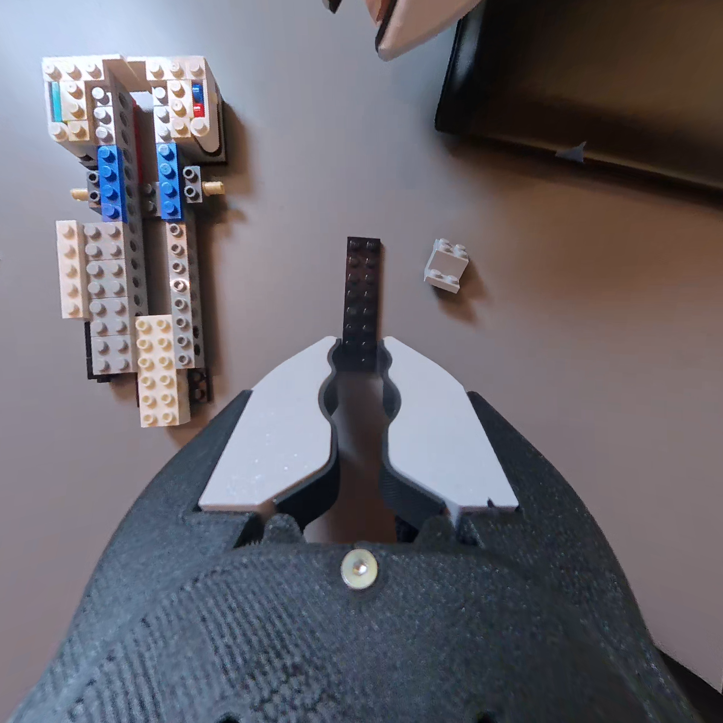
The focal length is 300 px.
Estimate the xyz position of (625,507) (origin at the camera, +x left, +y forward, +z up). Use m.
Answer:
(-0.131, 0.151, -0.073)

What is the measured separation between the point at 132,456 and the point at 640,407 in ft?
0.817

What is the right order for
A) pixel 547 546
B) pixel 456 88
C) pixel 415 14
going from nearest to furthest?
pixel 547 546 < pixel 415 14 < pixel 456 88

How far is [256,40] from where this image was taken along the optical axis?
0.147 metres

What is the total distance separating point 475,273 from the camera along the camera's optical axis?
0.150 meters

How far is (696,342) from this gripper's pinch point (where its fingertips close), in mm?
170

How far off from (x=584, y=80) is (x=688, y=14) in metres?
0.058

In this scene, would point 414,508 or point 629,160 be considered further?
point 629,160

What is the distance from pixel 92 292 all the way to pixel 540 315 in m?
0.203

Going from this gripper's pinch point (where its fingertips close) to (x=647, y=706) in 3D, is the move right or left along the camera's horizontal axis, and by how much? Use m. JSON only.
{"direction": "right", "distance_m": 0.037}

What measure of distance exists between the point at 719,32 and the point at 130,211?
28.4cm

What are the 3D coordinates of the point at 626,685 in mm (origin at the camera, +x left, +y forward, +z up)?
(-34, 39, -42)

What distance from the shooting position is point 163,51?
0.477 feet

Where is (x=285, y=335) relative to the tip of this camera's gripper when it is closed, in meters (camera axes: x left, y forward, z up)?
(0.036, 0.002, 0.004)

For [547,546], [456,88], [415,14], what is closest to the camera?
[547,546]

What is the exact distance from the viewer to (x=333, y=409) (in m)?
0.107

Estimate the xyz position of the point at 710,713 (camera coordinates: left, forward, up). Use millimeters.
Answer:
(-154, 134, -156)

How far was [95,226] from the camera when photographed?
0.415 feet

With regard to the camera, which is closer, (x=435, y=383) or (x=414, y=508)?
(x=414, y=508)

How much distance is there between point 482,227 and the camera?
15.1 centimetres

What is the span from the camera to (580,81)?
14.0 cm

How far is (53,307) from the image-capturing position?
0.142 metres

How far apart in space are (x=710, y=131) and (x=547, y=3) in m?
0.096

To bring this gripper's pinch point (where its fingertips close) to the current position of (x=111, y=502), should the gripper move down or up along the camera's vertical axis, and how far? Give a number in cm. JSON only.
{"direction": "down", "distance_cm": 7.5}

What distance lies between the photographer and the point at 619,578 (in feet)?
0.172

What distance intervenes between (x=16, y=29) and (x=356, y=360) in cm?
22.3
